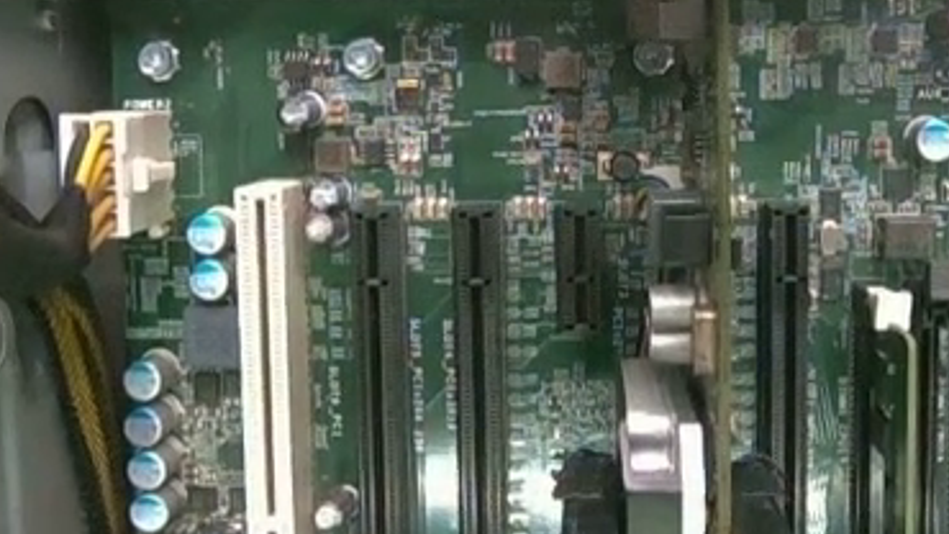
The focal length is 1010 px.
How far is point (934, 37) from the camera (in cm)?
20.4
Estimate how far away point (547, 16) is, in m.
0.204
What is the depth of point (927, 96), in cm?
20.5
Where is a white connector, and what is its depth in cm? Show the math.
Location: (142, 134)
Endpoints: (115, 111), (115, 237)
Size in the image = 237 - 111 = 126 px
Actual size ≈ 2.3 cm
Distance = focal length × actual size / size in the image = 1010 × 2.3 / 126 = 18.4 cm
